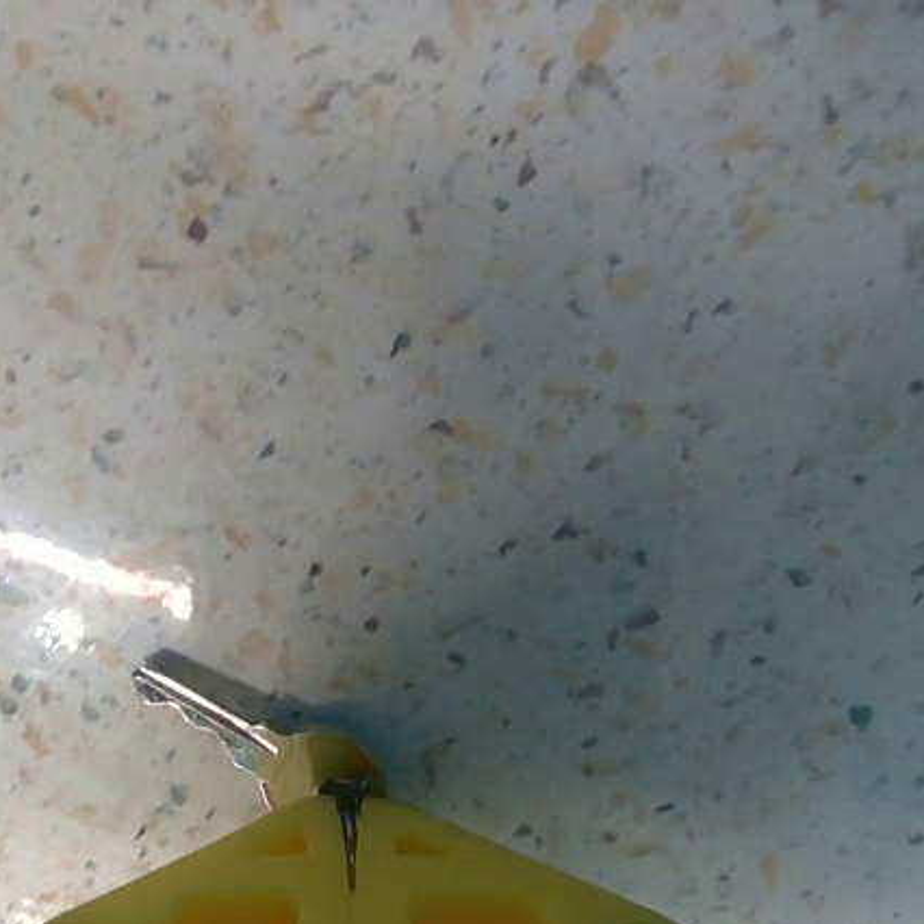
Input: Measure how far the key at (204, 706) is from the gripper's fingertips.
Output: 0.9 inches
